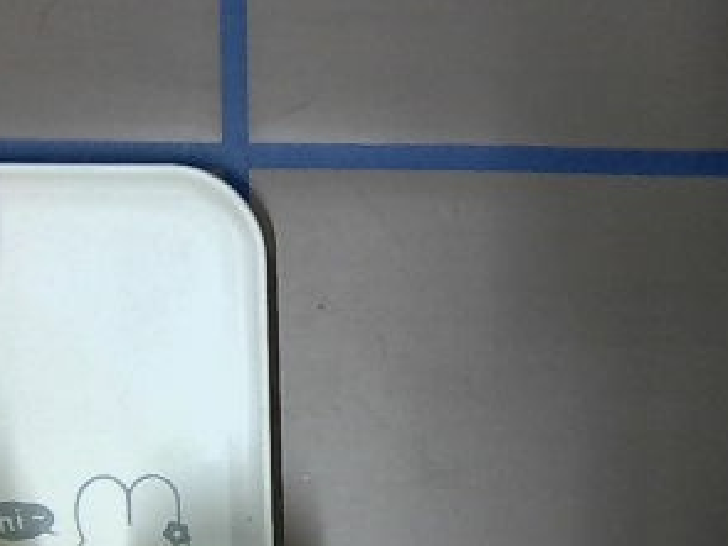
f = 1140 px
* **camera-to-pixel [388, 520] distance:** 45.1 centimetres
* **pixel [438, 248] camera depth:** 44.0 centimetres
* **camera range to pixel [67, 213]:** 44.8 centimetres
* **pixel [460, 122] camera distance:** 43.5 centimetres
* **pixel [30, 431] camera distance:** 45.9 centimetres
* **pixel [324, 1] camera range:** 43.5 centimetres
* **pixel [438, 248] ↔ pixel [324, 1] distance:** 10.0 centimetres
